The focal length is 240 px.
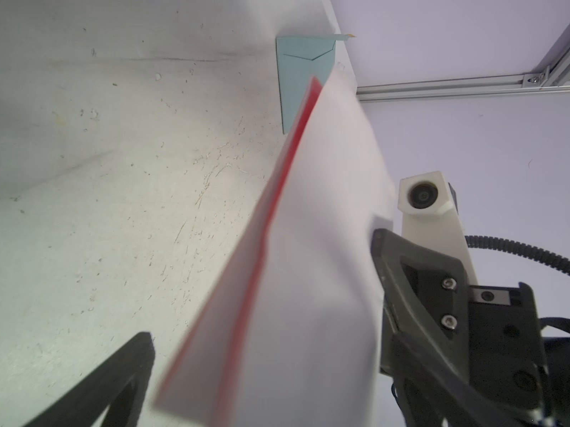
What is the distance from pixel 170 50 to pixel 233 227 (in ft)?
0.553

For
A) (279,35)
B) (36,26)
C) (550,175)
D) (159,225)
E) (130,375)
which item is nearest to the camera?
(130,375)

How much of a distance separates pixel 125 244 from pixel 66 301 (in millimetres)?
45

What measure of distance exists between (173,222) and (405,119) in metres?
0.662

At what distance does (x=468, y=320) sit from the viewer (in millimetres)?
146

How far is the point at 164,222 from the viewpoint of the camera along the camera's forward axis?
0.197 meters

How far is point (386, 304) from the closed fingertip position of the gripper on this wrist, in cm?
6.3

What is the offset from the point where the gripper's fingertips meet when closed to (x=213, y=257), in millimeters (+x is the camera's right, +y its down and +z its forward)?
(-74, -5, 162)

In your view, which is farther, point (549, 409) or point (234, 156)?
point (234, 156)

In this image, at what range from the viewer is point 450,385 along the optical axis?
0.230ft

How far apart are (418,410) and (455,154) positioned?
26.11 inches

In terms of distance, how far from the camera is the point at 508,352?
13.2 cm

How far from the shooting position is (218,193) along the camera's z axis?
24.9cm

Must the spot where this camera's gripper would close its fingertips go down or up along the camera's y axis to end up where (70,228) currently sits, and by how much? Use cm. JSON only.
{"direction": "up", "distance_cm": 4.1}

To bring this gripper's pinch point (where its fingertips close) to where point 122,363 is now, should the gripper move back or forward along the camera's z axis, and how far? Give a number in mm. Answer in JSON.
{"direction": "back", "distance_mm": 20}

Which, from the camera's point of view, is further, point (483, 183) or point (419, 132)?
point (419, 132)

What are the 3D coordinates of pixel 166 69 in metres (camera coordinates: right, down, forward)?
(-0.090, -0.102, 0.177)

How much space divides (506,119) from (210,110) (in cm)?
67.8

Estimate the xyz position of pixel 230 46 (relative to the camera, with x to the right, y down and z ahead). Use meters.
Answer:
(-0.054, -0.153, 0.230)

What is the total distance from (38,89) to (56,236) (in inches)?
2.96

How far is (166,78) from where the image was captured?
178 mm

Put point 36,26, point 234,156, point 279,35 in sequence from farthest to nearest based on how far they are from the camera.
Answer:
point 279,35 → point 234,156 → point 36,26

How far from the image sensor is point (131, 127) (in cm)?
16.2

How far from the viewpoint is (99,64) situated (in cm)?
14.0

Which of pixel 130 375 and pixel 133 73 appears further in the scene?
pixel 133 73

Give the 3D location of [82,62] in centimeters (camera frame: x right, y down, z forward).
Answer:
(-11.7, -8.2, 13.2)

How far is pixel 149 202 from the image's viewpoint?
0.600 ft
